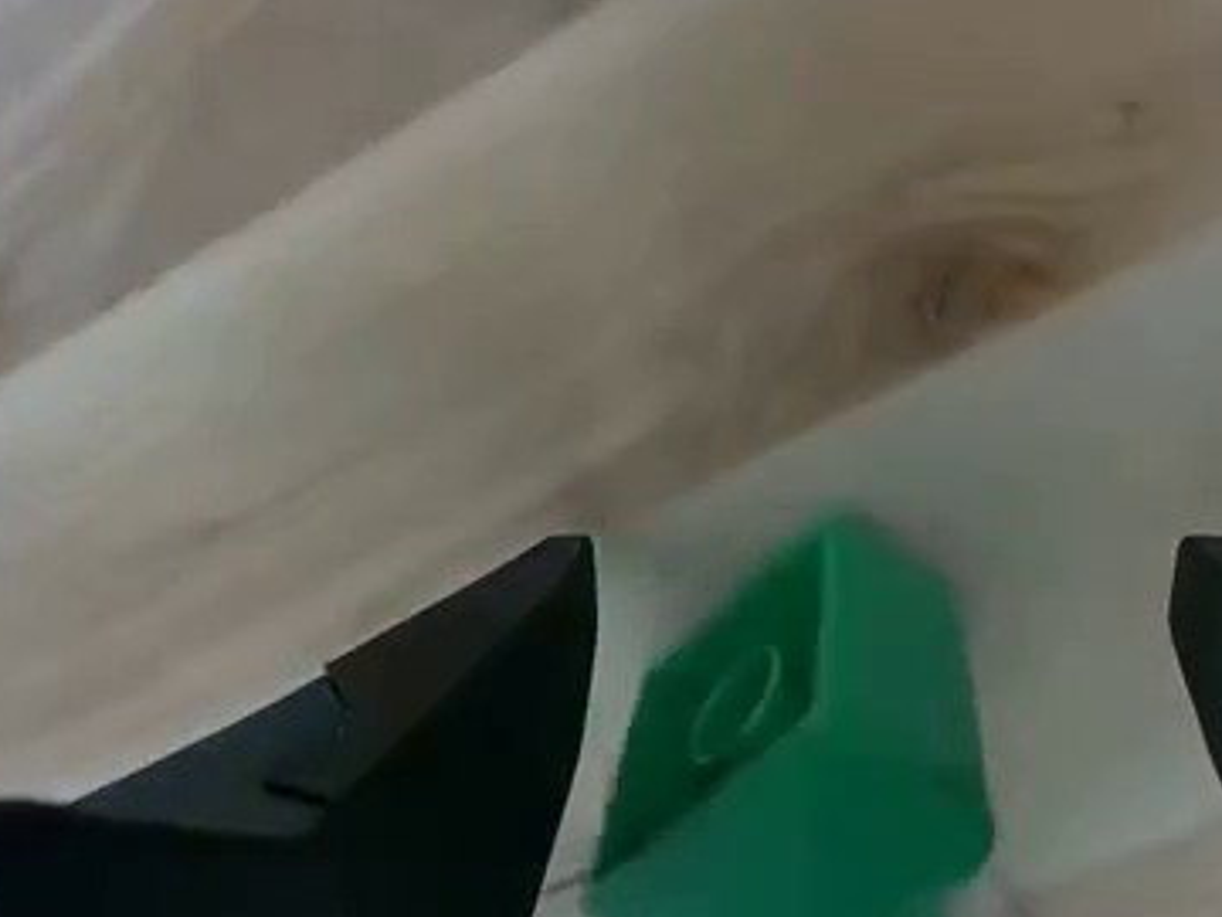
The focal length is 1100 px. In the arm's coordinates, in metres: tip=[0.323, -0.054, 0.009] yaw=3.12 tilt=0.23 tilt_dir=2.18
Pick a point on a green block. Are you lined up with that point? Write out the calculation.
Green block: at (806, 762)
Where the gripper would land: (875, 588)
Gap right in the image ≈ -0.010 m
Gap up in the image ≈ 0.002 m
Image right, in the arm's axes = (cos(yaw), sin(yaw)) = (cos(3.12), sin(3.12)) = (-1.000, 0.022)
Image up, in the arm's axes = (-sin(yaw), cos(yaw)) = (-0.022, -1.000)
Move = gap right * image right + gap up * image up = -0.010 * (-1.000, 0.022) + 0.002 * (-0.022, -1.000) = (0.010, -0.002) m
Goal = tip + move = (0.323, -0.054) + (0.010, -0.002) = (0.333, -0.056) m
Distance to move = sqrt(0.010^2 + (-0.002)^2) = 0.010 m
Lined up (within 0.02 m)? 0.010 < 0.02, so yes
